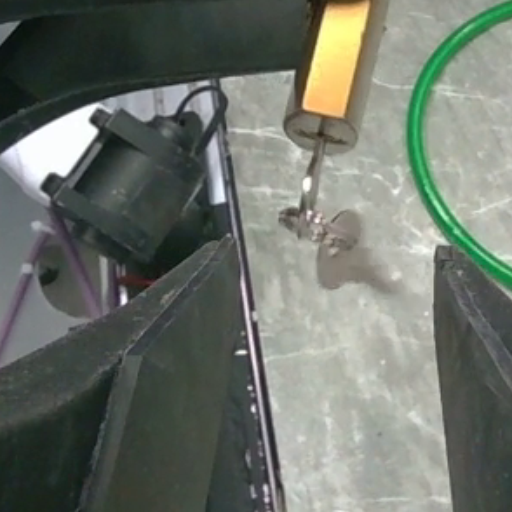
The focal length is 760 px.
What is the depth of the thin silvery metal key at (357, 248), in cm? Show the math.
True size ≈ 4.9 cm
Edge pixels: (357, 215), (357, 281)
Apparent size = 281 - 215 = 66 px
Depth = focal length · true size / apparent size = 760 · 4.9 / 66 = 56.4 cm
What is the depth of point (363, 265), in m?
0.545
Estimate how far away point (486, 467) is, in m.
0.076
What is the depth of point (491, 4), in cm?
62.5
